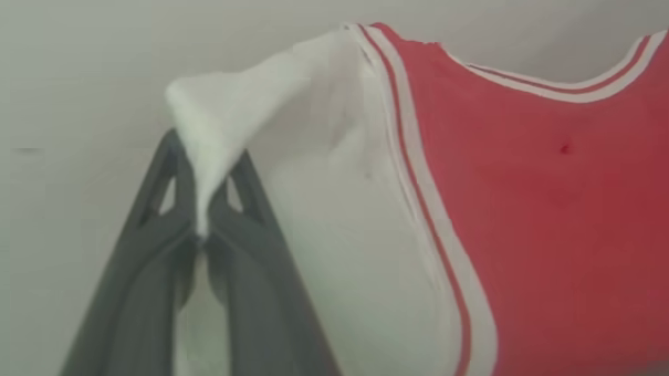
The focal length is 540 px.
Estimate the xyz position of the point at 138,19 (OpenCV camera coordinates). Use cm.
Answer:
(-10.2, -8.8, 26.5)

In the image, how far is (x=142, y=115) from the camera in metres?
0.30

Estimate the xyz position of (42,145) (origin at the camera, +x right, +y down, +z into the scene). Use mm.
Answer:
(-170, -23, 292)

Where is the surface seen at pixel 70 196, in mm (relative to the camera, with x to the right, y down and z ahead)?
(-164, 8, 319)

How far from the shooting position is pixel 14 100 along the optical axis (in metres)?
0.27

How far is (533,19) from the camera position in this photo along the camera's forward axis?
0.34 m

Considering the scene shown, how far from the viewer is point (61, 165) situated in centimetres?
30.3

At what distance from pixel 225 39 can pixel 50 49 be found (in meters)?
0.10

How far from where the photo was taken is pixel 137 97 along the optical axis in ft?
0.96

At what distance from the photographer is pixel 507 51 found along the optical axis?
1.153 ft

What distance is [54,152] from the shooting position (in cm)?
29.7

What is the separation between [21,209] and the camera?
0.31 m

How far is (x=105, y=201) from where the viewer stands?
1.079ft
